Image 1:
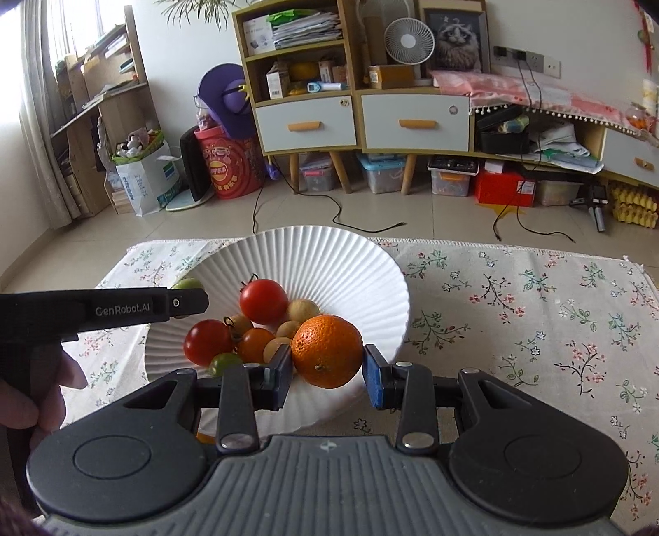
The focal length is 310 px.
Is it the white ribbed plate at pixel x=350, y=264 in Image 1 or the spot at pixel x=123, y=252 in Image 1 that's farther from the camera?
The spot at pixel x=123, y=252 in Image 1
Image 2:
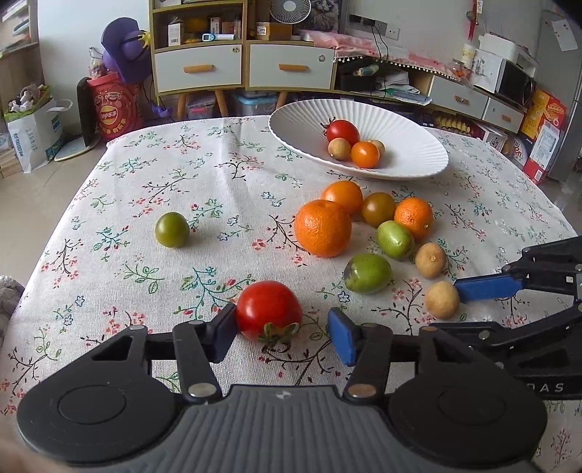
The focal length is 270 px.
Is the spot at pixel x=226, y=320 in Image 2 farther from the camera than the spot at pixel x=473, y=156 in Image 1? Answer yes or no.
No
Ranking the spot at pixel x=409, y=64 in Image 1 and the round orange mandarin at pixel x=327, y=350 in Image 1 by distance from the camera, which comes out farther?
The spot at pixel x=409, y=64 in Image 1
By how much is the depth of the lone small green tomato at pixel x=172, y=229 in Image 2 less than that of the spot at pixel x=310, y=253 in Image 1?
3.9 in
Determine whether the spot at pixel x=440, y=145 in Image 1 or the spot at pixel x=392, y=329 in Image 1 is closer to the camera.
The spot at pixel x=392, y=329 in Image 1
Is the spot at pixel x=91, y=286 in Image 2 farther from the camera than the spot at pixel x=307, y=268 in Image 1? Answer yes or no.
No
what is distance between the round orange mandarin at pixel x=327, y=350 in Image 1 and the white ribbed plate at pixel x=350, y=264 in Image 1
Around 5.7 in
